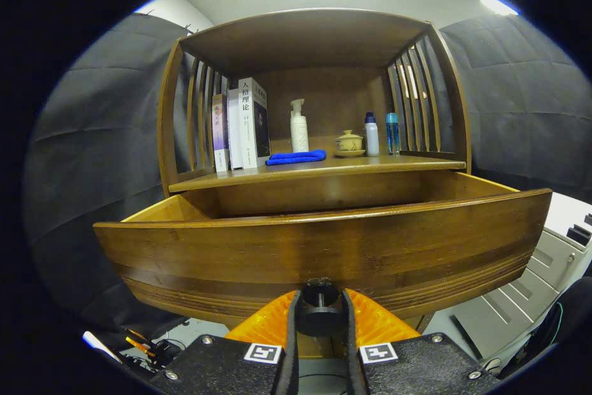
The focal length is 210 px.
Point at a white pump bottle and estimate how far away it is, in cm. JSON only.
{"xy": [298, 127], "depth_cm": 50.0}
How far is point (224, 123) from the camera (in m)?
0.443
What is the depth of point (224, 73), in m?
0.466
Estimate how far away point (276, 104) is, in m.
0.568
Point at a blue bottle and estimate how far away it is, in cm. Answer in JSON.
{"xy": [393, 134], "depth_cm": 52.8}
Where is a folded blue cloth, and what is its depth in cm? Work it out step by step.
Pixel: (296, 157)
Endpoints: (266, 160), (326, 154)
Size in the image = √((326 − 266)² + (160 − 154)²) = 60 px
True size ≈ 14.6 cm
Distance from the camera = focal length × true size / size in the image = 210 × 14.6 / 60 = 51.1 cm
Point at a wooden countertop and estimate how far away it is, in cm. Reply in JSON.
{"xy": [392, 165], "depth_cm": 29.5}
